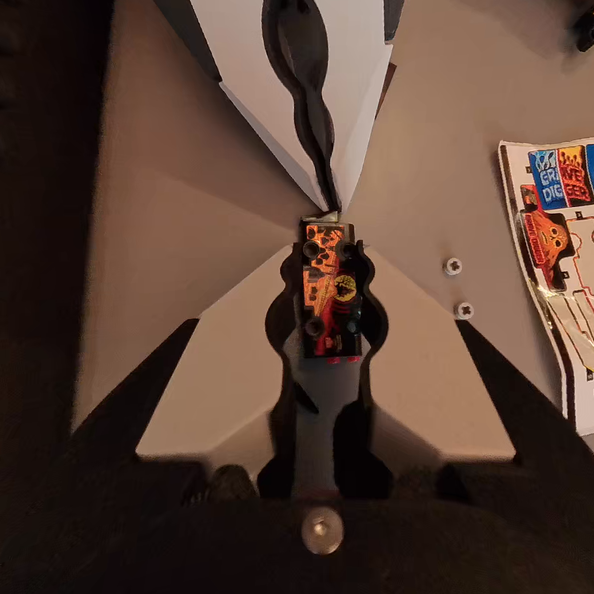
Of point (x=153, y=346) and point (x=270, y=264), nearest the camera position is point (x=270, y=264).
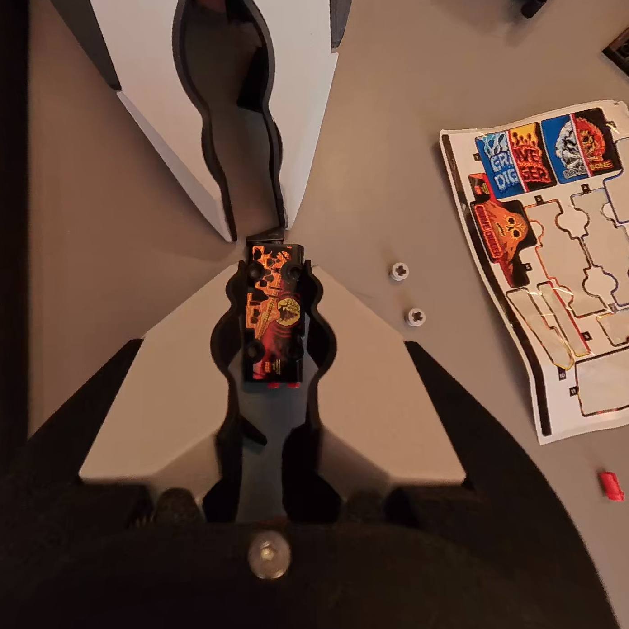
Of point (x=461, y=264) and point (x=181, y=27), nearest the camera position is point (x=181, y=27).
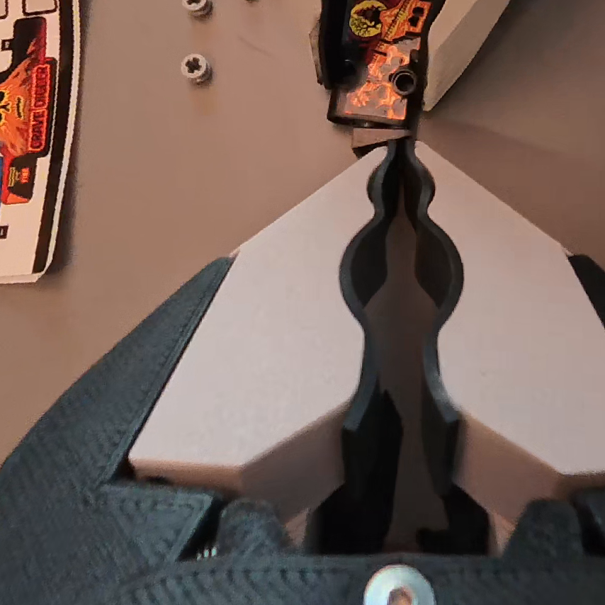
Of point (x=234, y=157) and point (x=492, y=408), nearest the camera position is point (x=492, y=408).
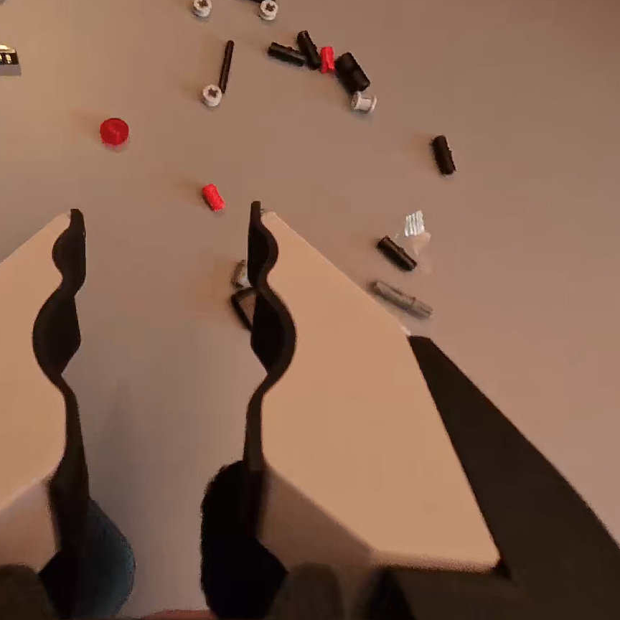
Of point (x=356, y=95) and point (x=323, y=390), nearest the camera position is point (x=323, y=390).
